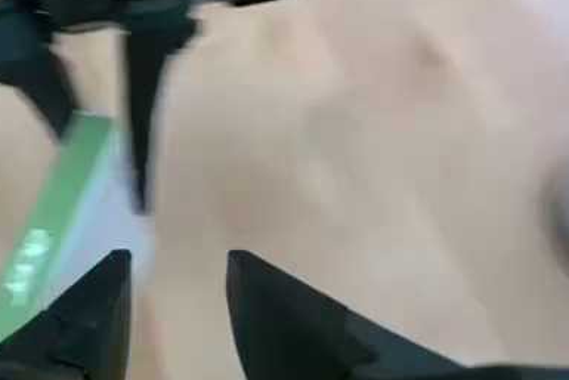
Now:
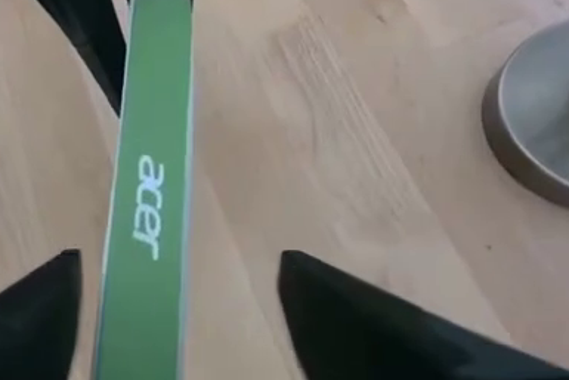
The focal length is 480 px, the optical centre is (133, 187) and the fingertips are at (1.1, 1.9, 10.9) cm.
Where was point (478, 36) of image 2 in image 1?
[547, 115]
